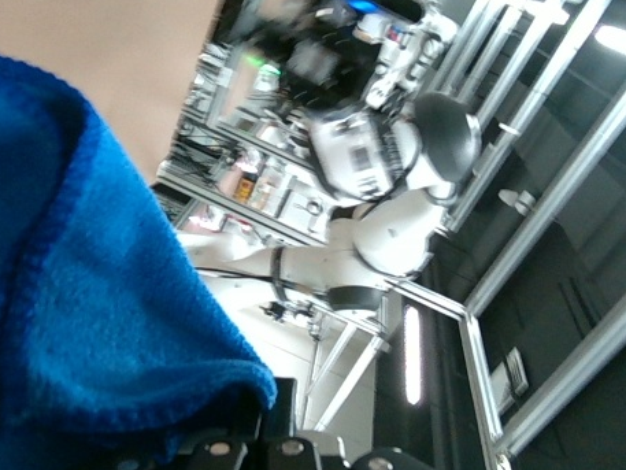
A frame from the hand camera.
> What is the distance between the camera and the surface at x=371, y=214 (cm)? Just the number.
65.3
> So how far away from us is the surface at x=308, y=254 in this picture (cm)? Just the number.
71.7
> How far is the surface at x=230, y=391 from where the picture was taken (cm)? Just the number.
13.9
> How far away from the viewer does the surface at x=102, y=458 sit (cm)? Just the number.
11.3
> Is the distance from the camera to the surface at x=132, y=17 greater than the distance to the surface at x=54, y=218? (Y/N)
Y.
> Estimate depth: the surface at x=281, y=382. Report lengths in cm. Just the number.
15.6
